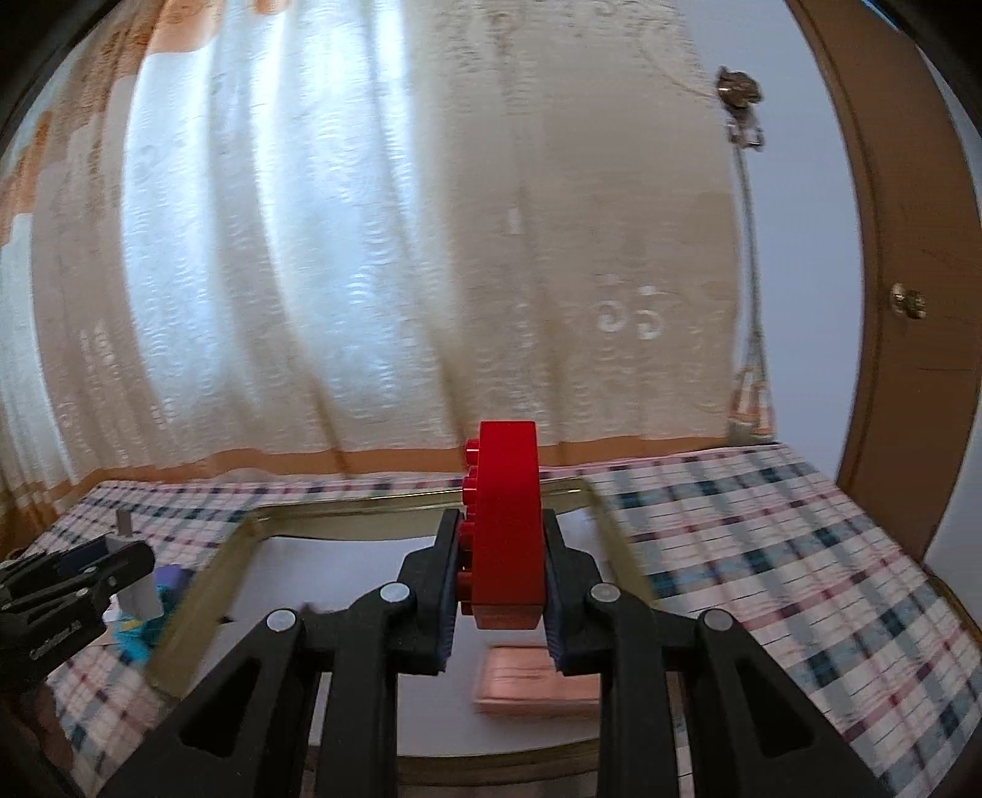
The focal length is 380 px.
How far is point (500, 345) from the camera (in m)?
0.352
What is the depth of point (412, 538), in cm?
29.3
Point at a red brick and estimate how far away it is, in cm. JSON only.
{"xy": [507, 522], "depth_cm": 10.2}
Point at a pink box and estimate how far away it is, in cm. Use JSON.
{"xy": [534, 682], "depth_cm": 15.4}
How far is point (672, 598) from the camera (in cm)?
21.6
